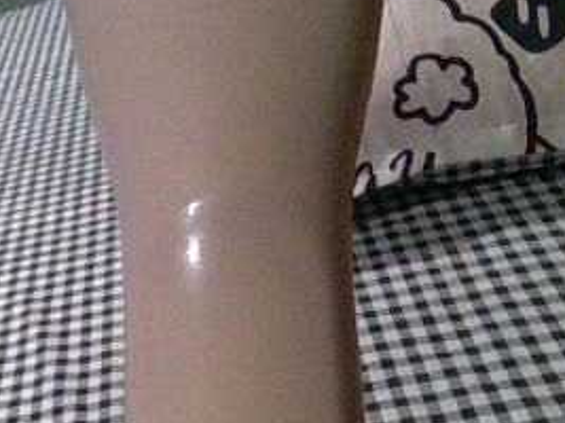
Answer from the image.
[request] what depth is the pink brush handle at (238, 221) at
Roughly is fine.
[reply] 3 inches
[request] The spot at pixel (326, 3) is how far from the pink brush handle at (238, 221)? Roughly is fine.
[reply] 1 inch
[request] What's the distance to the spot at pixel (216, 244) from the camera position? Roughly is fine.
[reply] 3 inches
[request] Give the depth of the spot at pixel (45, 314) relative to the camera. Roughly is fine.
[reply] 31 inches
[request] Looking from the camera, how much further away is the spot at pixel (379, 328) than the spot at pixel (132, 5)? Roughly is fine.
[reply] 24 inches
[request] depth from camera for the spot at pixel (326, 3)
Roughly is fine.
[reply] 4 inches
